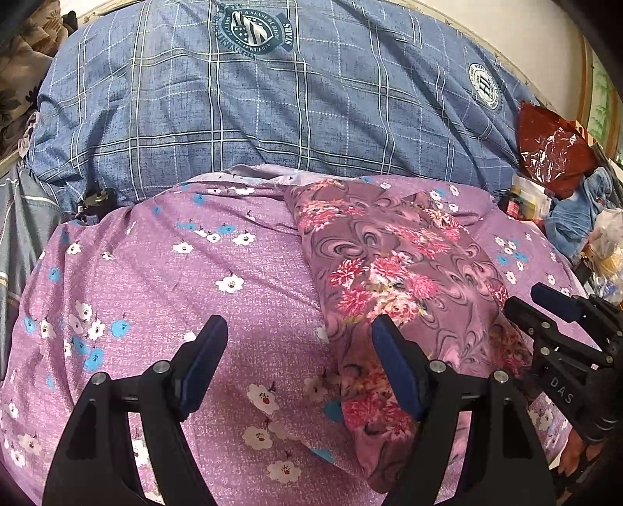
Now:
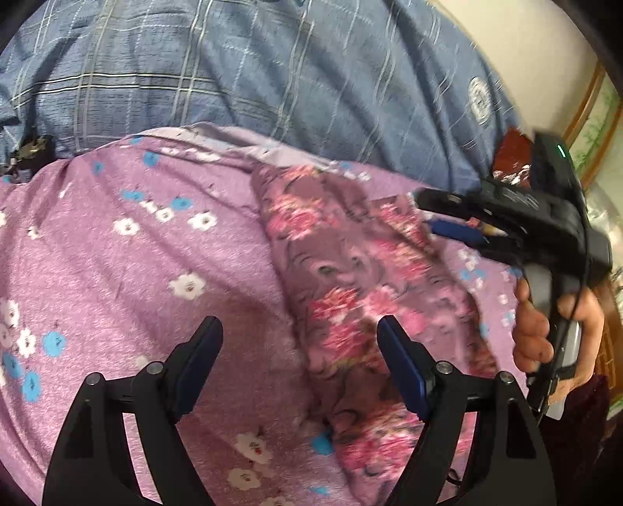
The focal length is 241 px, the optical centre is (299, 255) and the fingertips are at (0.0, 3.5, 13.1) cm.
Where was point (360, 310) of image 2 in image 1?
[366, 273]
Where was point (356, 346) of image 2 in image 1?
[362, 304]
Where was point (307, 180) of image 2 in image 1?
[329, 188]
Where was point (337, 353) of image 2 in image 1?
[346, 313]
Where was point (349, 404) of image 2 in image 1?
[354, 359]
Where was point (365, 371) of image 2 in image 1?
[369, 327]
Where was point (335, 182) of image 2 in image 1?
[356, 187]
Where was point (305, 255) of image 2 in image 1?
[324, 240]
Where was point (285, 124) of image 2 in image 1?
[307, 155]
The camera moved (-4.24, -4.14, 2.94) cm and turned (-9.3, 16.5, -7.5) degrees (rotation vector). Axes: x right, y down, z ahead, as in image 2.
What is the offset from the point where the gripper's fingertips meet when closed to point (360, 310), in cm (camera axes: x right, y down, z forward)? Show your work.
Same point in image 1: (366, 273)
Lens distortion: small
Without the rotation = (366, 273) rotated by (9.3, -16.5, 7.5) degrees = (295, 238)
Shift in y = 238 - 310 = -72 px
Pixels from centre = 238 - 255 = -17 px
Depth = (focal length · move down - pixels from centre · move ahead) / shift = (241 · (-4.14) - (-17) · 2.94) / (-72) = (-997.74 - (-49.98)) / (-72) = -947.76 / (-72) = 13.2 cm
Right of the camera = (x - centre x) · depth / focal length = (360 - 299) · 13.2 / 241 = 3.3 cm
Down from the camera = (y - centre y) · depth / focal length = (310 - 255) · 13.2 / 241 = 3.0 cm
Offset = (right, down, depth) - fingertips = (3.3, 3.0, 13.2) - (0.0, 3.5, 13.1) = (3.3, -0.5, 0.1) cm
Between the fingers? maybe
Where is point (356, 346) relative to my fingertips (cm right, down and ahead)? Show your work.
Same point in image 1: (362, 304)
Lens distortion: small
Without the rotation = (362, 304) rotated by (9.3, -16.5, 7.5) degrees = (287, 266)
Shift in y = 266 - 346 = -80 px
Pixels from centre = 266 - 255 = 11 px
Depth = (focal length · move down - pixels from centre · move ahead) / shift = (241 · (-4.14) - 11 · 2.94) / (-80) = (-997.74 - 32.34) / (-80) = -1030.08 / (-80) = 12.9 cm
Right of the camera ≈ 3.3 cm
Down from the camera ≈ 5.2 cm
Offset = (right, down, depth) - fingertips = (3.3, 5.2, 12.9) - (0.0, 3.5, 13.1) = (3.3, 1.7, -0.2) cm
Between the fingers? maybe
